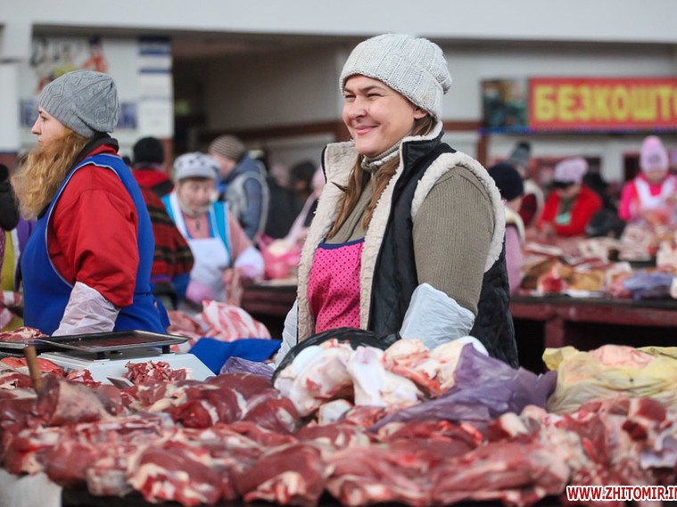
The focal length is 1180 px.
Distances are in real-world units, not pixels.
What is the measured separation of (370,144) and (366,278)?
396 millimetres

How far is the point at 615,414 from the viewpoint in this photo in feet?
8.65

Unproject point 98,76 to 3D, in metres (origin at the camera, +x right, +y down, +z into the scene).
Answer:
(-0.89, -0.66, 4.35)

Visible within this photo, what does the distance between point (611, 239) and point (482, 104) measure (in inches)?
246

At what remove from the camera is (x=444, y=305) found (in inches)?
121

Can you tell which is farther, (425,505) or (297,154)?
(297,154)

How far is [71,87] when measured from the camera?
13.9ft

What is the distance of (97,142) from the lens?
4.30m

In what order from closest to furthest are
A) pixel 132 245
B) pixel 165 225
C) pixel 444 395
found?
pixel 444 395
pixel 132 245
pixel 165 225

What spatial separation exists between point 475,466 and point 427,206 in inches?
39.8

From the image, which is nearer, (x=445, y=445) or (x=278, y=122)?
(x=445, y=445)

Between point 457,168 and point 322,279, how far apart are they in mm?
518

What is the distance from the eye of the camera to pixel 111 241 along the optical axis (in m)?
4.09

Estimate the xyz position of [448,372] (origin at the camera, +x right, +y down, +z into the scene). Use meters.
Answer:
(0.26, 0.28, 2.77)

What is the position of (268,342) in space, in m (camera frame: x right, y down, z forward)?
(-0.28, 0.36, 4.77)

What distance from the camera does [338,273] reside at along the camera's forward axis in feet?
11.2

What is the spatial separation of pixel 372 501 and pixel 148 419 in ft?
2.48

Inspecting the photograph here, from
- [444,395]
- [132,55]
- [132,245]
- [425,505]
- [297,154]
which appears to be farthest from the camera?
[297,154]

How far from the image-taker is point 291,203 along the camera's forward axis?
42.3 feet

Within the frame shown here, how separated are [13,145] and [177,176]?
260 inches

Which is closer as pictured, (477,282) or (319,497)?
(319,497)

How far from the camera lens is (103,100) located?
169 inches

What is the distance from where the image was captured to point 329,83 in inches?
648
